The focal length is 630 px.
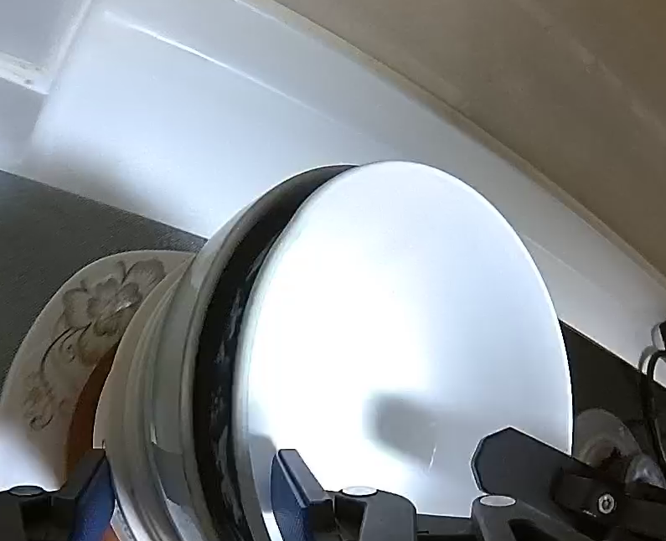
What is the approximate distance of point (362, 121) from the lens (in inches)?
18.20

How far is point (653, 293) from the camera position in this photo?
2.075 feet

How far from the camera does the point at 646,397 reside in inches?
22.70

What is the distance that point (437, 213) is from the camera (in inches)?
6.43

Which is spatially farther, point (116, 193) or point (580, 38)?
point (580, 38)

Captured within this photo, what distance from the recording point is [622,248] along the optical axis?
1.909ft

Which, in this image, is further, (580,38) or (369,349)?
(580,38)

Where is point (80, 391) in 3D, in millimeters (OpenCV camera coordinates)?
(-93, 45, 218)

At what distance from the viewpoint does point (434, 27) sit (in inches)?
16.36

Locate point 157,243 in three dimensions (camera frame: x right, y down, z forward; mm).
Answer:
(-83, -13, 292)

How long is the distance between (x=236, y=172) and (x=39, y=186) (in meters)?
0.123

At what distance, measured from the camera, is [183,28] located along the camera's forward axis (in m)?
0.393

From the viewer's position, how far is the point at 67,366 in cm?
21.9

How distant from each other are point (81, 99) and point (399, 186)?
0.233 metres

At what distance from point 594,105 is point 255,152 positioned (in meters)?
0.277

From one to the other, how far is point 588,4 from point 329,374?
13.87 inches

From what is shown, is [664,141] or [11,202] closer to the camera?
[11,202]
